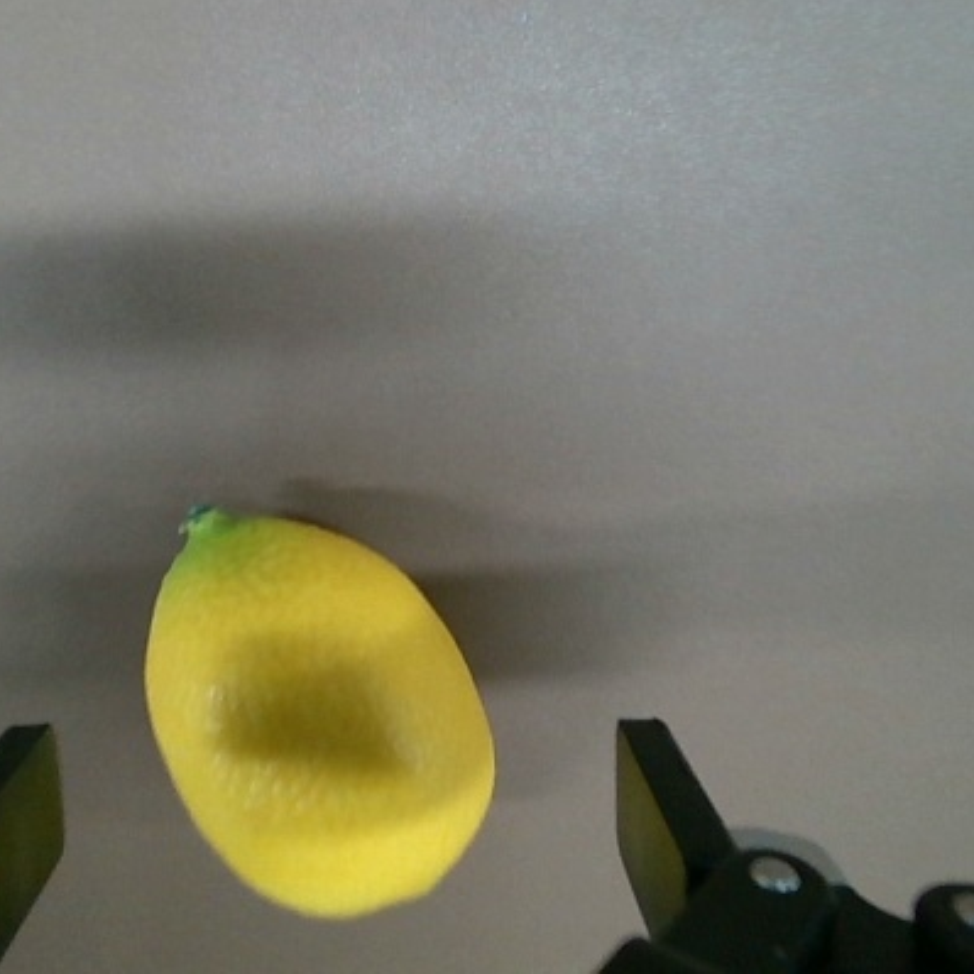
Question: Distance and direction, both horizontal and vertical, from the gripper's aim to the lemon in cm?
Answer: left by 0.6, up by 0.0

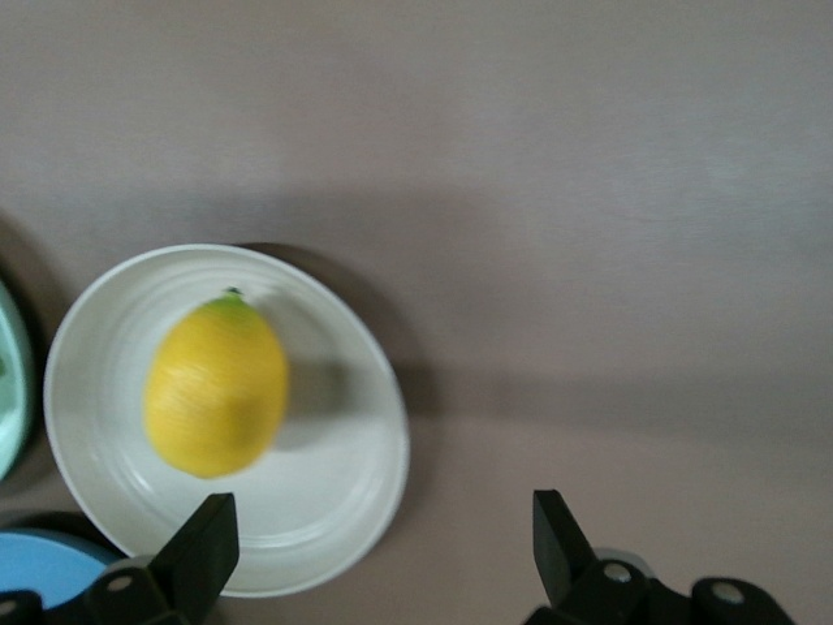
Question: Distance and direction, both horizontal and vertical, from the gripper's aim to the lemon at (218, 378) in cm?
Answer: left by 7.6, up by 2.6

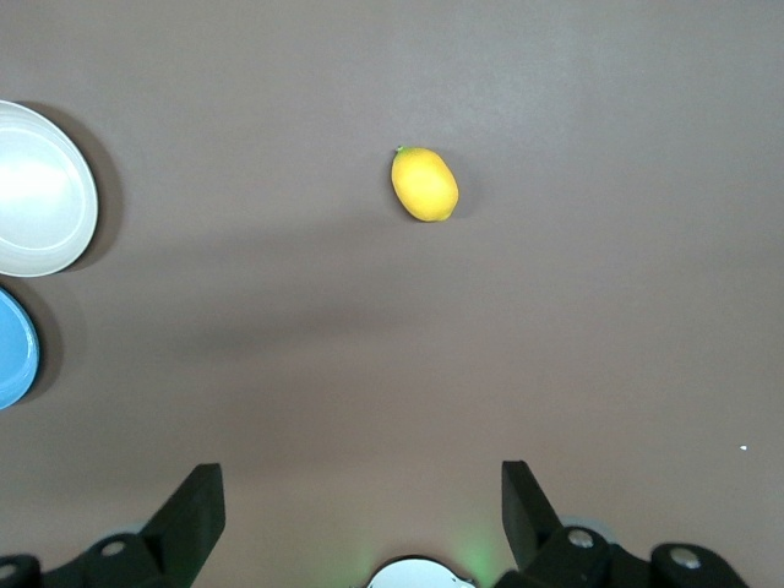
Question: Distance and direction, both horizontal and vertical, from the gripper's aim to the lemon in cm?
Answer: right by 4.4, up by 14.1

